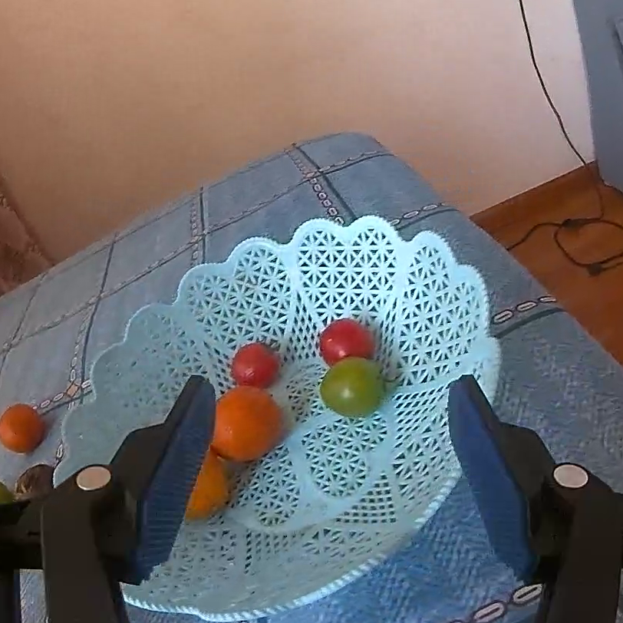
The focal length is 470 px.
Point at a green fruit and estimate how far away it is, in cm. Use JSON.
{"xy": [352, 388], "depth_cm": 20.7}
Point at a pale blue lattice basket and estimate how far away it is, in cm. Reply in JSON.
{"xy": [343, 492], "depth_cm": 19.1}
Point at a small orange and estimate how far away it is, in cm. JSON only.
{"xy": [245, 416], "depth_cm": 20.8}
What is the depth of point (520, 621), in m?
0.12
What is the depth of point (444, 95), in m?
1.22
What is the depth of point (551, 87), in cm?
126.7
